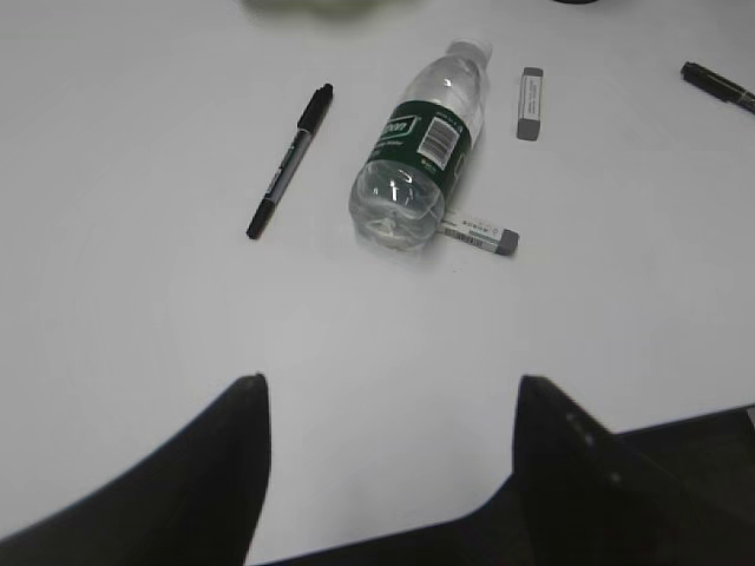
**Question:** Looking at the bottle @ (421,165), how wide is it in cm?
**Answer:** 5.7

**Question:** Distance, the pen @ (290,158) to the bottle @ (421,165) in cm?
**Answer:** 10.7

